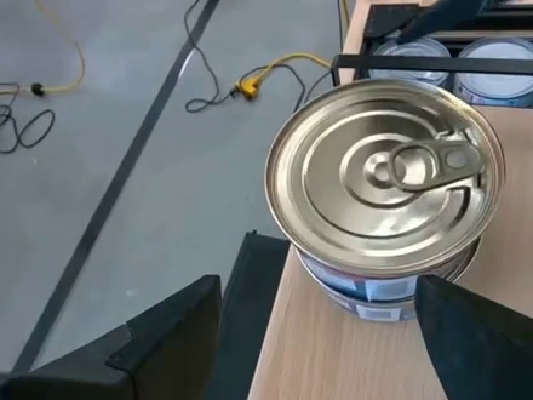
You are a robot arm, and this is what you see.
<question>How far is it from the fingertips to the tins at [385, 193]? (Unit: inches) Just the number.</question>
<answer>2.2</answer>
